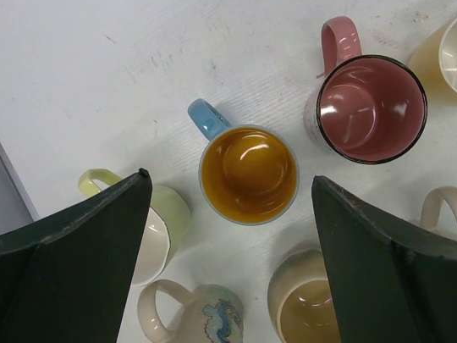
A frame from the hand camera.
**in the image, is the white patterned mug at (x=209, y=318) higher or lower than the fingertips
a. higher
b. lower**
b.

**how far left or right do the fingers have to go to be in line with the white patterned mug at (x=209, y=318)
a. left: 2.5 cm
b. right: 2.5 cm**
a.

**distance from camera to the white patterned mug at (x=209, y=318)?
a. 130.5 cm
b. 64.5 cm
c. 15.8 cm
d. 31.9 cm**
d.

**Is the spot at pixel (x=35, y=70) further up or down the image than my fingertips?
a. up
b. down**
a.

